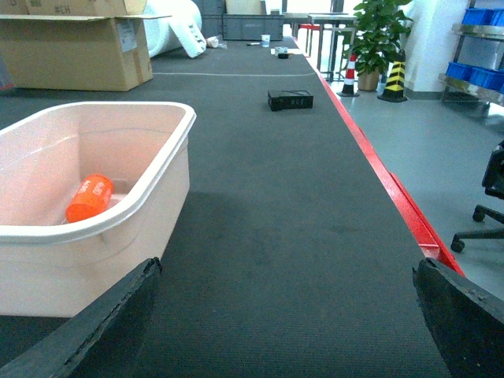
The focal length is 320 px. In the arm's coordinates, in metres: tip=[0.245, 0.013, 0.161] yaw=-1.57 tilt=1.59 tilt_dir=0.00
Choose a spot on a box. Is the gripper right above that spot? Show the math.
Box: at (169, 150)
Going straight down, the gripper lands: below the image
Offset right in the image: about -0.109 m
Offset up in the image: about 0.252 m
Image right, in the arm's axes = (cos(yaw), sin(yaw)) = (cos(-1.57), sin(-1.57)) = (0.001, -1.000)
Image up, in the arm's axes = (-sin(yaw), cos(yaw)) = (1.000, 0.001)
Move = offset right * image right + offset up * image up = -0.109 * (0.001, -1.000) + 0.252 * (1.000, 0.001) = (0.252, 0.109) m
Target = tip + move = (0.245, 0.013) + (0.252, 0.109) = (0.497, 0.122) m
Distance to move = sqrt(0.252^2 + 0.109^2) = 0.275 m
Lined up (within 0.02 m)? 0.275 >= 0.02, so no
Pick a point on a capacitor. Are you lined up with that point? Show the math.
Capacitor: at (89, 198)
Going straight down, the gripper lands: below the image
Offset right in the image: about -0.256 m
Offset up in the image: about 0.316 m
Image right, in the arm's axes = (cos(yaw), sin(yaw)) = (cos(-1.57), sin(-1.57)) = (0.001, -1.000)
Image up, in the arm's axes = (-sin(yaw), cos(yaw)) = (1.000, 0.001)
Move = offset right * image right + offset up * image up = -0.256 * (0.001, -1.000) + 0.316 * (1.000, 0.001) = (0.316, 0.256) m
Target = tip + move = (0.245, 0.013) + (0.316, 0.256) = (0.561, 0.269) m
Distance to move = sqrt(0.316^2 + 0.256^2) = 0.407 m
Lined up (within 0.02 m)? 0.407 >= 0.02, so no
